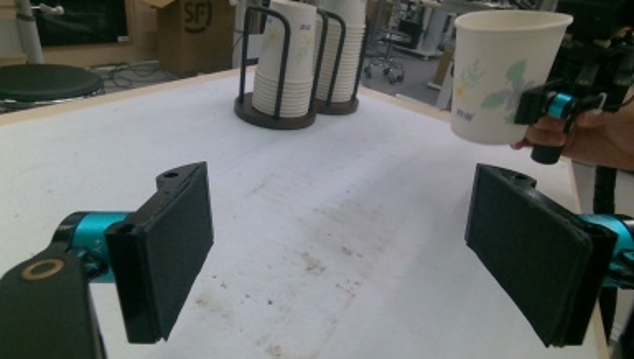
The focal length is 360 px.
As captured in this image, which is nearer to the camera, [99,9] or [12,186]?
[12,186]

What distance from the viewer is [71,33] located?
87.23 inches

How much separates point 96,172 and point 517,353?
33.3 cm

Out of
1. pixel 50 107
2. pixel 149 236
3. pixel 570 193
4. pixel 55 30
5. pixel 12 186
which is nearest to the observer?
pixel 149 236

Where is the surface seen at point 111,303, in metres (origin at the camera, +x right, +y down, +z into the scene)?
(-0.112, 0.068, 0.190)

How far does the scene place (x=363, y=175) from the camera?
36.9 cm

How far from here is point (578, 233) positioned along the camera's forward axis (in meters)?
0.065

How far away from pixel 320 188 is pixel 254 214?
7.5cm

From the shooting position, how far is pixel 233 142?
1.257 ft

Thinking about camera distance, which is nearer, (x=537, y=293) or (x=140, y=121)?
(x=537, y=293)

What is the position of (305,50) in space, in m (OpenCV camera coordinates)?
(-0.013, -0.147, 0.406)

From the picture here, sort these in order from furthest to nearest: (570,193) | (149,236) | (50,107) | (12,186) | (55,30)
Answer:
(55,30), (570,193), (50,107), (12,186), (149,236)

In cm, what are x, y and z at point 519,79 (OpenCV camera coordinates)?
(12.9, -6.4, 23.0)

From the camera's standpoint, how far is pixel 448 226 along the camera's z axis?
314 millimetres

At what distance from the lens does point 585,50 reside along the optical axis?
0.273 m

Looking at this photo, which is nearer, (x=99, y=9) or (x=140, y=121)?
(x=140, y=121)

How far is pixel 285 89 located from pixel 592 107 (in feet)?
0.942

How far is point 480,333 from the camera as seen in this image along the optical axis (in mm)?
217

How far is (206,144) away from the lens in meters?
0.371

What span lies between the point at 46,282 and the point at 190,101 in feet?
1.443

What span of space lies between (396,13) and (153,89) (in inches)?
188.69

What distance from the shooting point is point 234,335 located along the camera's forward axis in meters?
0.187

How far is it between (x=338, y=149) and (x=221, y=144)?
0.433ft
